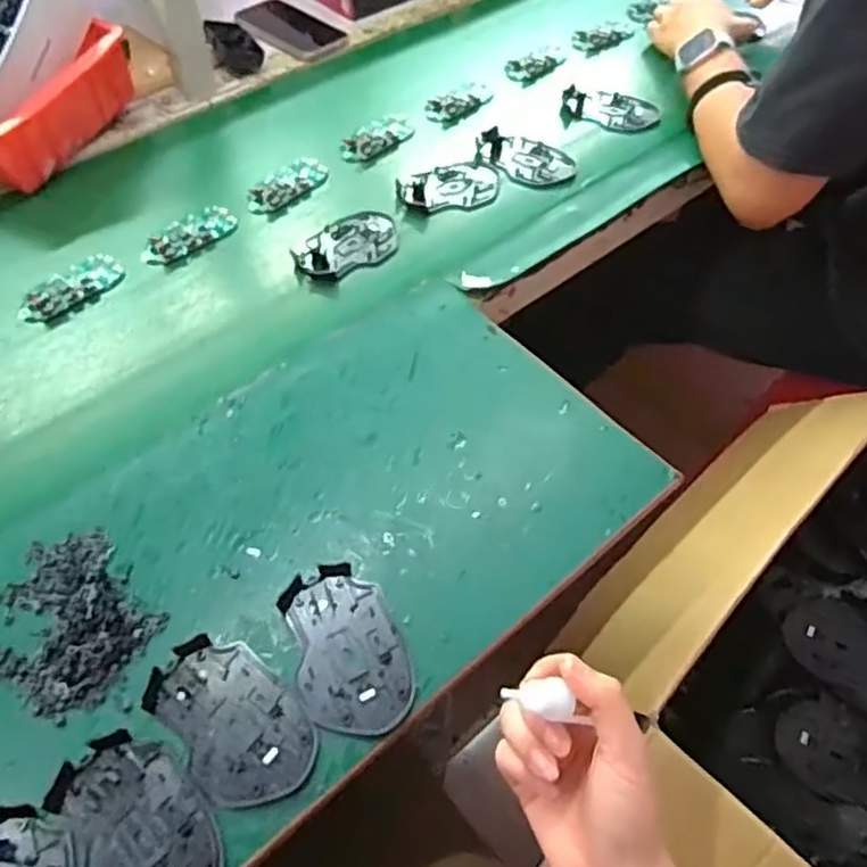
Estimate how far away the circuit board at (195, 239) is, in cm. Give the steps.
Edge pixels: (144, 262), (229, 212)
Actual size ≈ 10.1 cm
Apparent size = √((229 - 144)² + (262 - 212)²) = 99 px
Focal length ≈ 730 px
Distance from the camera = focal length × actual size / apparent size = 730 × 10.1 / 99 = 74.5 cm
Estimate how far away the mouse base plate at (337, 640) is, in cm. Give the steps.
Edge pixels: (325, 564), (370, 738)
Actual size ≈ 12.2 cm
Apparent size = √((370 - 325)² + (738 - 564)²) = 180 px
Distance from the camera = focal length × actual size / apparent size = 730 × 12.2 / 180 = 49.5 cm
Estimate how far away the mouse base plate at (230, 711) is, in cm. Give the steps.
Edge pixels: (179, 645), (288, 795)
Actual size ≈ 11.8 cm
Apparent size = √((288 - 179)² + (795 - 645)²) = 185 px
Distance from the camera = focal length × actual size / apparent size = 730 × 11.8 / 185 = 46.6 cm
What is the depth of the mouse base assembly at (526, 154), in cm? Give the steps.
Edge pixels: (475, 143), (575, 176)
Actual size ≈ 12.0 cm
Apparent size = √((575 - 475)² + (176 - 143)²) = 105 px
Distance from the camera = focal length × actual size / apparent size = 730 × 12.0 / 105 = 83.4 cm
